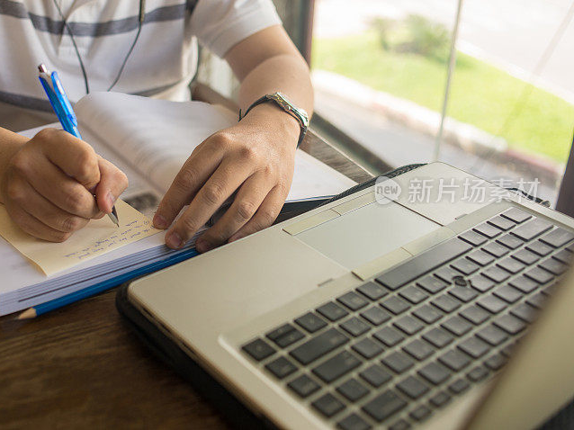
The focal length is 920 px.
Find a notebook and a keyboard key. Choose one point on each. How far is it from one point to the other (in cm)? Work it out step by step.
Notebook: at (143, 193), depth ≈ 88.0 cm
Keyboard key: at (423, 264), depth ≈ 74.0 cm
Offset across the image ≈ 24.3 cm
Depth offset = 88.0 − 74.0 = 14.0 cm
Total distance = √(offset across the image² + depth offset²) = √(24.3² + 14.0²) = 28.0 cm
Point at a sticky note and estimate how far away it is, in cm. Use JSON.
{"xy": [71, 247], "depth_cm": 78.7}
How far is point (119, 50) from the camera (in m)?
1.217
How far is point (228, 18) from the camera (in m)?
1.195
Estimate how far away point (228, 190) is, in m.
0.827
